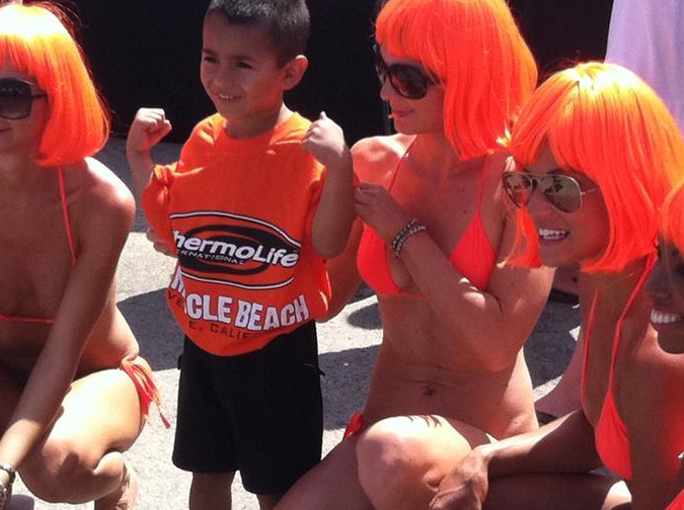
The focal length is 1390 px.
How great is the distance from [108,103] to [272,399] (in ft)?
13.3

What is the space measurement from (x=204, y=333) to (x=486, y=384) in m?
0.58

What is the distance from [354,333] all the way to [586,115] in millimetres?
2395

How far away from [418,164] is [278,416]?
0.59 m

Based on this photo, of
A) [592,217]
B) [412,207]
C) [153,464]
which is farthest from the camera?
[153,464]

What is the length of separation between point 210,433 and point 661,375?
3.50 feet

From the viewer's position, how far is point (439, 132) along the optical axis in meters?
2.78

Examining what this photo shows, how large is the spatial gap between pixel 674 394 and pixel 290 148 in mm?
1010

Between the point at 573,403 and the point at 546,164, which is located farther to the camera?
the point at 573,403

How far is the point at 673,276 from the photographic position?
196 centimetres

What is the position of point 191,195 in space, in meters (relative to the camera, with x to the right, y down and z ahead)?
(-0.31, -0.12, 2.87)

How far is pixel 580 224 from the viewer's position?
7.55 feet

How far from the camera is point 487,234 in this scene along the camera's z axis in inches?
104

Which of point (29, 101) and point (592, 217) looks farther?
point (29, 101)

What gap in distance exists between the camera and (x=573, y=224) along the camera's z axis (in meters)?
2.30

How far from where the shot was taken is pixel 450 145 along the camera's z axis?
2766 millimetres

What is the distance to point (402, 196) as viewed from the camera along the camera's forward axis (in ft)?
9.21

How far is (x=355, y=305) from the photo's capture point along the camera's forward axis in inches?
190

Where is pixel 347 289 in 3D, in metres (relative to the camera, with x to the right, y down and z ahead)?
(0.01, 0.07, 2.96)

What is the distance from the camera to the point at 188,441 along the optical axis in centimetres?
291

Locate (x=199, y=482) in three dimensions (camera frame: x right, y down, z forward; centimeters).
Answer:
(-30, 48, 293)

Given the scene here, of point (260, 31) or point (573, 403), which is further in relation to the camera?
point (573, 403)

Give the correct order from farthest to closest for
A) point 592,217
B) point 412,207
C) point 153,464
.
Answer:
point 153,464 → point 412,207 → point 592,217
